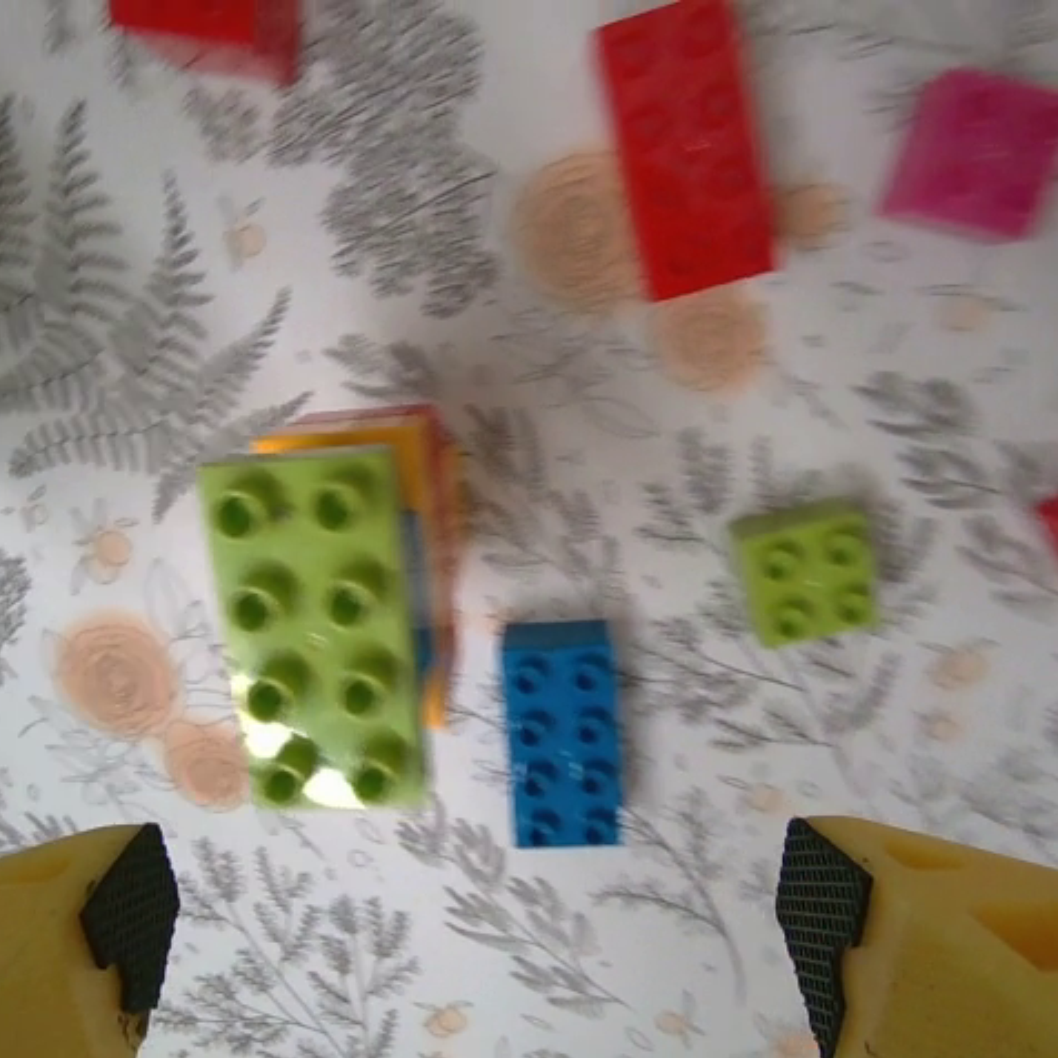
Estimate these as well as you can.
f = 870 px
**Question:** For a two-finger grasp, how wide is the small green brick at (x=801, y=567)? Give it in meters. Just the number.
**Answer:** 0.034

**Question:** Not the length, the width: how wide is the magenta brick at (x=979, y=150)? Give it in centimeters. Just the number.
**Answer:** 3.4

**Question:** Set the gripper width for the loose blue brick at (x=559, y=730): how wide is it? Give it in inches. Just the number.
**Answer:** 1.3

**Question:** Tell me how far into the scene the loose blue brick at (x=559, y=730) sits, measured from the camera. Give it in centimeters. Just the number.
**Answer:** 24.3

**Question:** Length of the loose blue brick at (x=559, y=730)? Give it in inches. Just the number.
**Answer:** 2.6

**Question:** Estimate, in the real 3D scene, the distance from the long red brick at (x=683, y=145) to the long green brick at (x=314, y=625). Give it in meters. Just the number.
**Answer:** 0.141

